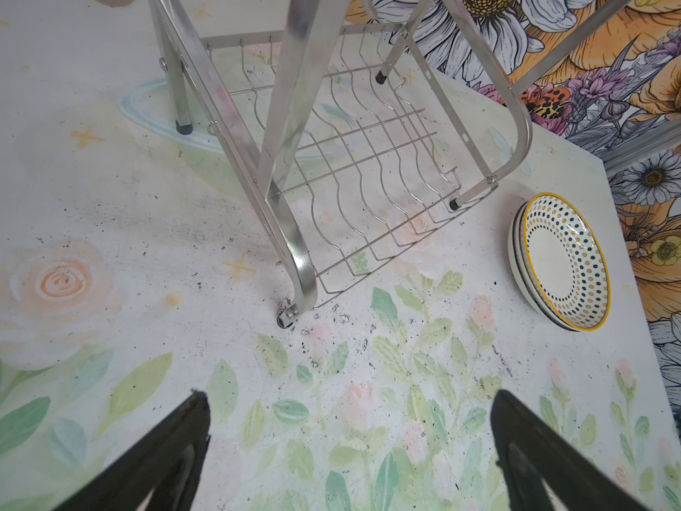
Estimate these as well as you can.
Relative to the camera, pixel x=79, y=315 sits at a depth of 24 cm.
Pixel x=564, y=212 sits 48 cm from the camera.
The estimated depth of pixel x=475, y=441 from the camera is 34 cm.
The distance from the camera to pixel x=441, y=373 is 35 cm.
The estimated distance from pixel x=641, y=142 to pixel x=440, y=255 is 68 cm.
Between pixel x=440, y=255 and pixel x=624, y=56, the lens is nearest to pixel x=440, y=255.
Relative to the camera, pixel x=641, y=142 sits at a depth of 65 cm.
